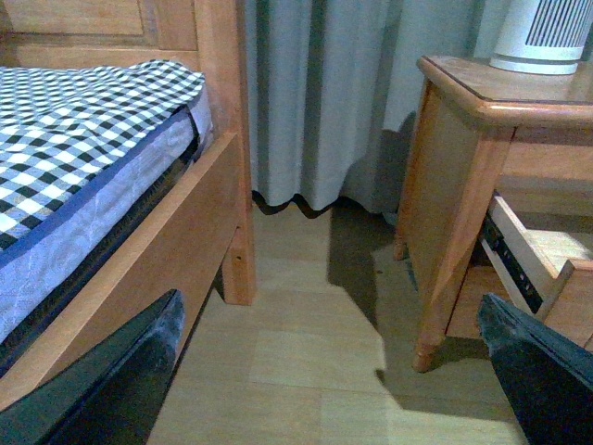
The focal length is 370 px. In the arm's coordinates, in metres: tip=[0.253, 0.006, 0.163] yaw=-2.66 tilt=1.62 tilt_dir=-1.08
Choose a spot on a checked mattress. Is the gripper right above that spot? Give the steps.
Checked mattress: at (84, 158)
Spot straight below the gripper: below the picture
Error right in the picture: about -0.177 m
Error up in the picture: about 0.202 m
Picture right, in the arm's axes = (cos(yaw), sin(yaw)) = (cos(-2.66), sin(-2.66)) = (-0.886, -0.463)
Picture up, in the arm's axes = (-sin(yaw), cos(yaw)) = (0.463, -0.886)
Move = error right * picture right + error up * picture up = -0.177 * (-0.886, -0.463) + 0.202 * (0.463, -0.886) = (0.250, -0.097) m
New position = tip + move = (0.253, 0.006) + (0.250, -0.097) = (0.503, -0.091) m
Length of the move = sqrt(0.250^2 + (-0.097)^2) = 0.268 m
Lined up (within 0.02 m)? 0.268 >= 0.02, so no
